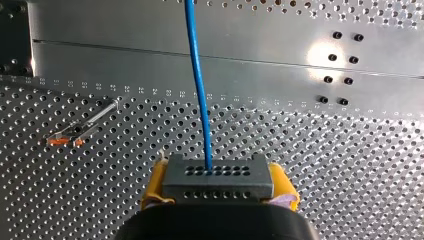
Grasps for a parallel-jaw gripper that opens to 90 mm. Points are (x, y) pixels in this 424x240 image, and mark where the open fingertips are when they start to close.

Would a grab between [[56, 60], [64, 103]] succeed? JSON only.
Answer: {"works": false, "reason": "misses"}

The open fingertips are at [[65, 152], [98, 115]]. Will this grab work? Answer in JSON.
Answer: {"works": true}

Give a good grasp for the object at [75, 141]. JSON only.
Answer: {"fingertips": [[69, 109], [81, 154]]}

